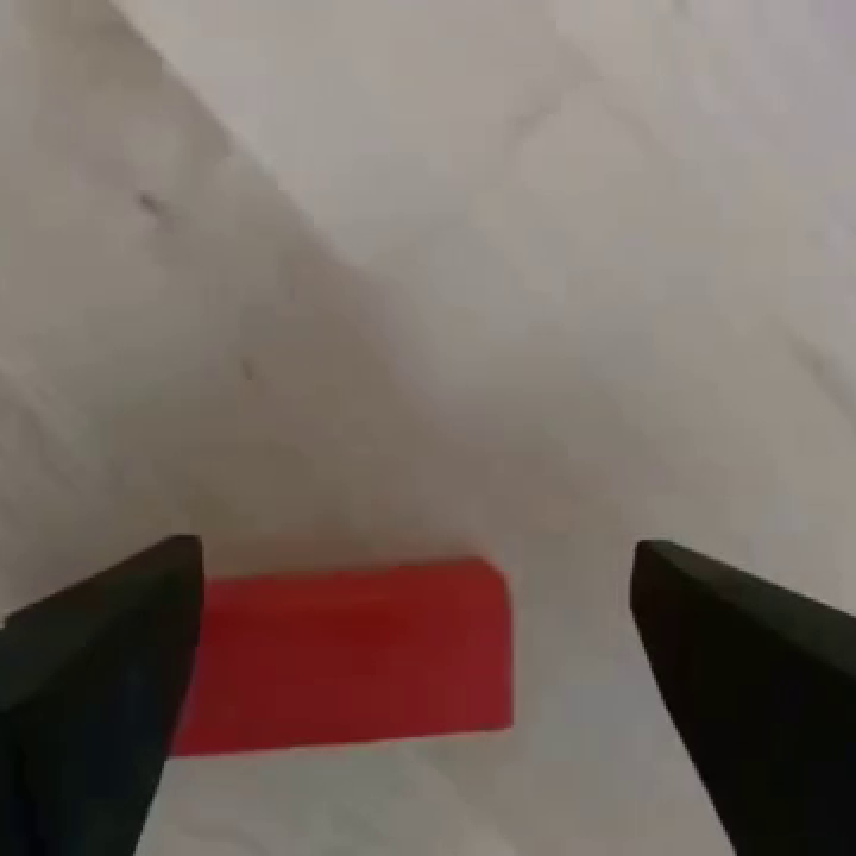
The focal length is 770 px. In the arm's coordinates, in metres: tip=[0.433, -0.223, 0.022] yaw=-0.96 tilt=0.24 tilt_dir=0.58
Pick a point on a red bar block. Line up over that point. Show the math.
Red bar block: at (348, 655)
Going straight down, the gripper lands at: (416, 523)
Offset right in the image ≈ -0.012 m
Offset up in the image ≈ -0.017 m
Image right, in the arm's axes = (cos(yaw), sin(yaw)) = (cos(-0.96), sin(-0.96)) = (0.574, -0.819)
Image up, in the arm's axes = (-sin(yaw), cos(yaw)) = (0.819, 0.574)
Move = offset right × image right + offset up × image up = -0.012 × (0.574, -0.819) + (-0.017) × (0.819, 0.574) = (-0.021, 0.000) m
Goal = tip + move = (0.433, -0.223) + (-0.021, 0.000) = (0.412, -0.223) m
Length of the move = √((-0.021)² + 0.000²) = 0.021 m
Lined up to begin with (within 0.02 m)? 0.021 ≥ 0.02, so no
